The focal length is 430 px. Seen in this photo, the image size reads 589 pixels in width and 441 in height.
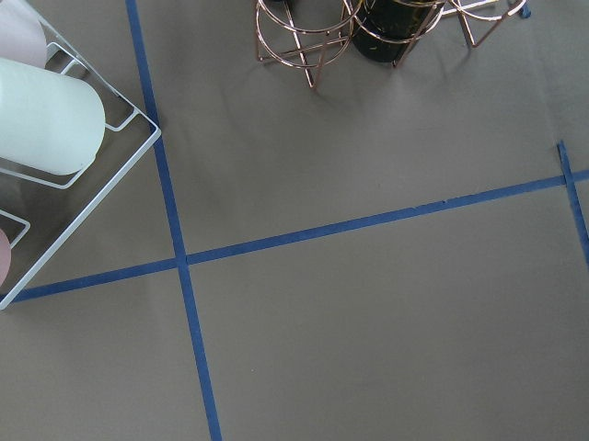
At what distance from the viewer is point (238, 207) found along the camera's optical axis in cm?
41.4

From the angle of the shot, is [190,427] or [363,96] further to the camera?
[363,96]

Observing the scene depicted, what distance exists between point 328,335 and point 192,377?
0.132 m

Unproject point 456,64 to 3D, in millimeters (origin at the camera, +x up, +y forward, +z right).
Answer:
(162, 437, 166)

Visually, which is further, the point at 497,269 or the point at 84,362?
the point at 497,269

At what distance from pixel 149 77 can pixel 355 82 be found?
0.667ft

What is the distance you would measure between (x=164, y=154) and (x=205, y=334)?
17.7cm

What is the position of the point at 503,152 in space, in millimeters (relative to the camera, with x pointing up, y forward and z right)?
(71, 434, 212)

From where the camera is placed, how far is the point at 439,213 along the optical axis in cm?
42.5

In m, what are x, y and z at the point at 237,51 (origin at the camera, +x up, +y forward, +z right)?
(0.170, 0.425, -0.057)

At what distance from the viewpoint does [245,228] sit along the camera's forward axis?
41.3 cm

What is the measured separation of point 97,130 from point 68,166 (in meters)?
0.035

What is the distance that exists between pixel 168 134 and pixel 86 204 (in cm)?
10.2

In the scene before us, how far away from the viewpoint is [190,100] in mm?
418

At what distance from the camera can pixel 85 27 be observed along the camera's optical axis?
1.368 feet

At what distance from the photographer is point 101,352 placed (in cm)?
39.6

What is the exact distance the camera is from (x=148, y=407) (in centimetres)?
39.5

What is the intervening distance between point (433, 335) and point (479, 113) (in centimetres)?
22.9

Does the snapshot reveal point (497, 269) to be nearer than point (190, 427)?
No

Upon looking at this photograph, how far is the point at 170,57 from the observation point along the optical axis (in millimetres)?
420

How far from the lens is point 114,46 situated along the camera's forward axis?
1.370 feet
